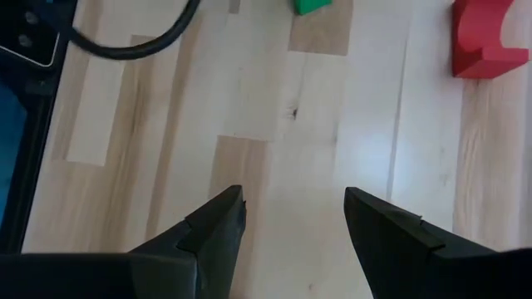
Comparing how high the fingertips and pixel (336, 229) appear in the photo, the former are higher.
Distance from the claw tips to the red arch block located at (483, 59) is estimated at 16 cm.
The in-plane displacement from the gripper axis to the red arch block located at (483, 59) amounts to 12 cm to the right and 5 cm up.
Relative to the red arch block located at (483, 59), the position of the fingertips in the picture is lower.
